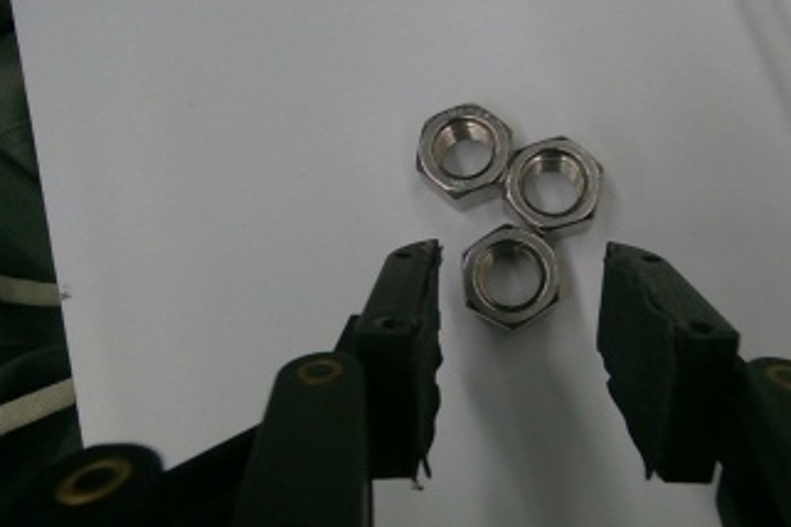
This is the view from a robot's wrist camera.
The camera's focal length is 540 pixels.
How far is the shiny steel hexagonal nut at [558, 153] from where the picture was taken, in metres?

0.121 m.

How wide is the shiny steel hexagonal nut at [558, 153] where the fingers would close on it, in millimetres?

21 mm.

